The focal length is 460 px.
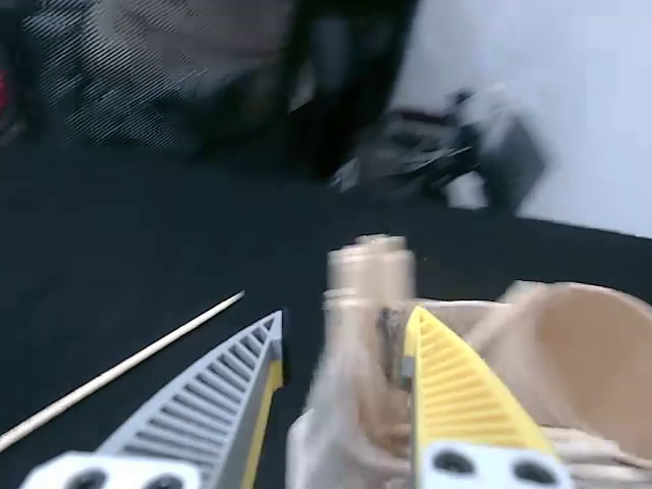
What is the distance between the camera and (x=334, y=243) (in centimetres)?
42.0

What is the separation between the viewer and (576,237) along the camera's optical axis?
1.587 ft

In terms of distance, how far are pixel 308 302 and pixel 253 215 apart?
0.100m

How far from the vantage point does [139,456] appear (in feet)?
0.251

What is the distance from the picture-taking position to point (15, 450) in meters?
0.280

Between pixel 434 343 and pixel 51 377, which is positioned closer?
pixel 434 343

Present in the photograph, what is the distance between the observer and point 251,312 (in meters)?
0.364

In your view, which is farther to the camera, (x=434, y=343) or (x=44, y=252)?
(x=44, y=252)

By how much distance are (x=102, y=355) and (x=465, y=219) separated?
349 mm

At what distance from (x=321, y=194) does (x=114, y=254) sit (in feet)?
0.637

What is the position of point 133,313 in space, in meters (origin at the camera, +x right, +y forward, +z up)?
(-0.135, 0.346, -0.056)

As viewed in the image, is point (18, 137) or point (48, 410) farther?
point (18, 137)

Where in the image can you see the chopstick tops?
(372, 269)

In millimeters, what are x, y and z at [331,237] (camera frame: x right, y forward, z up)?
(15, 424, 0)

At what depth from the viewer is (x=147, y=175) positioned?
42.9 cm

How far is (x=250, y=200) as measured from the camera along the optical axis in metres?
0.433

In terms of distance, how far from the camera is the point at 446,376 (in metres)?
0.101

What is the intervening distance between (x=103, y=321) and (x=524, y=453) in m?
0.324
